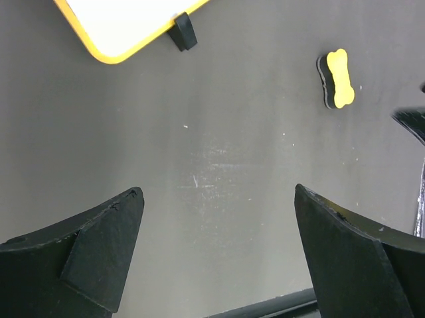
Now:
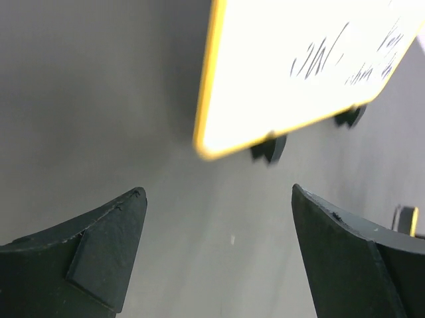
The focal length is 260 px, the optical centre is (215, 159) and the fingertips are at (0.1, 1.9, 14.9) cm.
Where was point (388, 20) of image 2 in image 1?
out of view
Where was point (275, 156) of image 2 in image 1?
[188, 37]
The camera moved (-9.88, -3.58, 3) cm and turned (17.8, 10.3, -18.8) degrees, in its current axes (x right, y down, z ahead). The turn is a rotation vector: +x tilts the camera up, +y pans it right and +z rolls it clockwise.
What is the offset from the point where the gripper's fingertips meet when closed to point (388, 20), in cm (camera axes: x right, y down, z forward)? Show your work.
Match in image 1: out of view, so can't triangulate
Depth ≈ 23.4 cm
Right of the camera ≈ 15.7 cm
Down from the camera ≈ -12.7 cm
Offset = (right, down, depth) − fingertips = (15.7, -12.7, 23.4) − (0.1, 1.9, 14.9) = (15.6, -14.6, 8.5) cm
Between the fingers? no
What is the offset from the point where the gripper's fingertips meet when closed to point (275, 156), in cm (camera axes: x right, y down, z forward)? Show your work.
Match in image 1: (188, 37)
Lens distortion: small
Without the rotation = (188, 37) rotated by (-17.8, -10.3, 18.8) degrees = (171, 114)
Parallax in x = 171 − 275 = -104 px
Pixels from centre = 171 − 215 = -44 px
Depth = (focal length × move right − pixels from centre × move ahead) / parallax = (260 × (-9.88) − (-44) × 3) / (-104) = (-2568.8 − (-132)) / (-104) = -2436.8 / (-104) = 23.4 cm
Right of the camera = (x − centre x) × depth / focal length = (275 − 215) × 23.4 / 260 = 5.4 cm
Down from the camera = (y − centre y) × depth / focal length = (156 − 159) × 23.4 / 260 = -0.3 cm
Offset = (right, down, depth) − fingertips = (5.4, -0.3, 23.4) − (0.1, 1.9, 14.9) = (5.3, -2.2, 8.5) cm
Between the fingers? no
